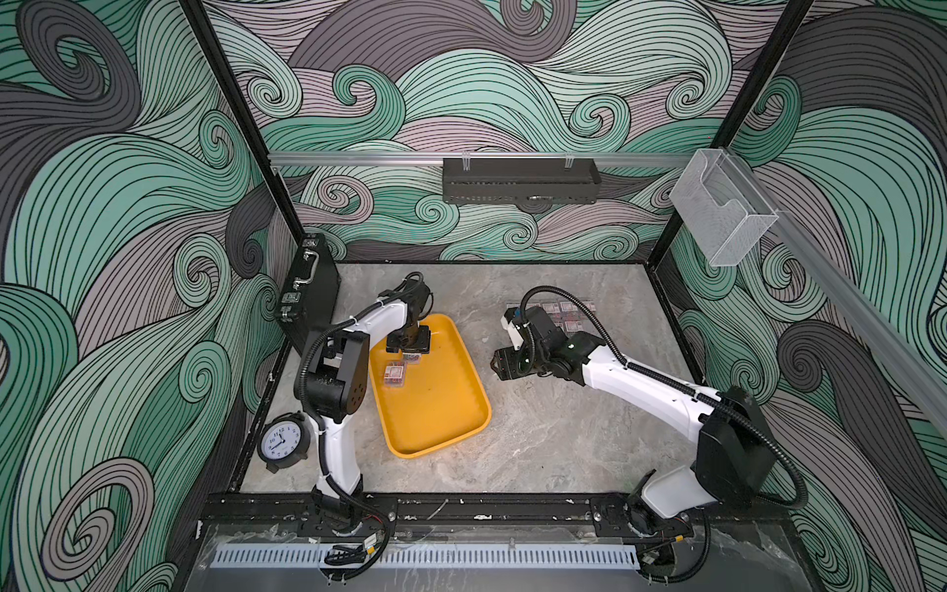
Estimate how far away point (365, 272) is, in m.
1.21
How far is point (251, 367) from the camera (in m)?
0.94
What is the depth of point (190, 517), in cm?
72.8
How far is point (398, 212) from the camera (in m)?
1.14
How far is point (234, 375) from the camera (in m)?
0.87
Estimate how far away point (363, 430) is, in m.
0.87
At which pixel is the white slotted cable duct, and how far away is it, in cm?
(430, 555), 71.3 cm
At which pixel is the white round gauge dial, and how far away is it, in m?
(283, 440), 0.829 m
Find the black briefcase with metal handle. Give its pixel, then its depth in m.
(305, 312), 0.868 m
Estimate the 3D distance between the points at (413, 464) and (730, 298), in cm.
89.5
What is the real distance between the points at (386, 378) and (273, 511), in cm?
36.1
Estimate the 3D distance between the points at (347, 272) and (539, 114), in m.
0.76
